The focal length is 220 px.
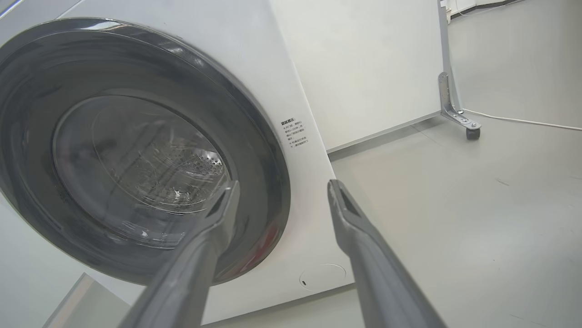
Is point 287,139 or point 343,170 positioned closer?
point 287,139

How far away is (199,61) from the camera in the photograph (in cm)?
27.8

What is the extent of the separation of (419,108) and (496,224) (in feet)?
1.906

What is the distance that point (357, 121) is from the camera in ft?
3.332

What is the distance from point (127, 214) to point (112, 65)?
12.27 inches

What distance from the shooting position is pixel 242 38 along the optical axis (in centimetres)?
28.1

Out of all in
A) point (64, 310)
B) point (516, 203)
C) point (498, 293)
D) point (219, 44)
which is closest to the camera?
point (219, 44)

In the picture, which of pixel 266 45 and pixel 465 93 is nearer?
pixel 266 45

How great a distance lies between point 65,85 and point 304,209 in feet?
1.303

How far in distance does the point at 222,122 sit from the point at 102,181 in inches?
11.80

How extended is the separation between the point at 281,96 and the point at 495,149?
86.0 cm

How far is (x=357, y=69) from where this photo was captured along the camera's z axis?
88.9 cm

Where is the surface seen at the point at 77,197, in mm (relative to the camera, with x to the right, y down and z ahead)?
(-397, 29, 407)

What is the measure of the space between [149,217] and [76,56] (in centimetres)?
31.8

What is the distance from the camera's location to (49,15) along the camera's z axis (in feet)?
0.842

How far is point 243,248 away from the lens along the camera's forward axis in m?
0.433

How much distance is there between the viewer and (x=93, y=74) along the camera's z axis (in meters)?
0.282

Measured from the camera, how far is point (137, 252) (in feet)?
1.555

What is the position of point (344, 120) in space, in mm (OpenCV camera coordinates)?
(246, -277, 1018)

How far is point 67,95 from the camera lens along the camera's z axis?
0.294 m

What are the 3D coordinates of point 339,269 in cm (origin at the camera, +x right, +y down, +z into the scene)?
(11.5, 20.4, 52.3)

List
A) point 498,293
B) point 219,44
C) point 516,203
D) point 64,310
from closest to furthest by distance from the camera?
point 219,44
point 498,293
point 516,203
point 64,310

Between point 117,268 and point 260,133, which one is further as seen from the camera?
point 117,268
